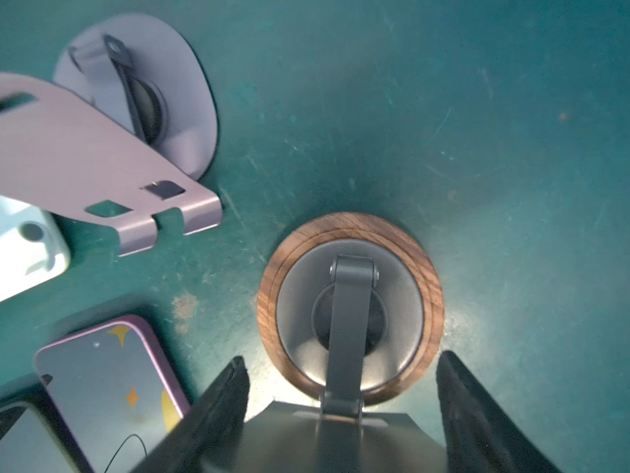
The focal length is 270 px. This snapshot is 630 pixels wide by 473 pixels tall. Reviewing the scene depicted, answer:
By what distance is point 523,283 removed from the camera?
130 mm

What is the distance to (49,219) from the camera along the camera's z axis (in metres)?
0.148

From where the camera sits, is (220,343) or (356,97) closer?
(356,97)

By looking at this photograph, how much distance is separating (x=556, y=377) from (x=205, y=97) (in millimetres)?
227

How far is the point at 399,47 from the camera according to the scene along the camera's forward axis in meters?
0.114

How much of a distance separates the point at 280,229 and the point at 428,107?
0.091 meters

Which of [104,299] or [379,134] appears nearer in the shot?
[379,134]

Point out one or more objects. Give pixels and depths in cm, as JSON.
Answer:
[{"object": "wood-based stand", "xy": [350, 225], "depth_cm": 13.0}]

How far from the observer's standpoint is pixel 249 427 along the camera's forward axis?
0.243 feet

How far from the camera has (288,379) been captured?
145mm

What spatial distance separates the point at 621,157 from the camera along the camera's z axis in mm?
111

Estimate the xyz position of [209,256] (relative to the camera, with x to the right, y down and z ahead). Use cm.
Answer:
(-5.5, 0.9, 14.7)

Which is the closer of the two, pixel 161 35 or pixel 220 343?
pixel 161 35

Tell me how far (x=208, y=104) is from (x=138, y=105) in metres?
0.033

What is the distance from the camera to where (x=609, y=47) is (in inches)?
4.01

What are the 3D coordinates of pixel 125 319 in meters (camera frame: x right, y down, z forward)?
(-0.102, 0.041, 0.156)

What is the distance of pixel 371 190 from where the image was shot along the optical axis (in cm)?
13.0

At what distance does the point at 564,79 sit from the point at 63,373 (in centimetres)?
30.2
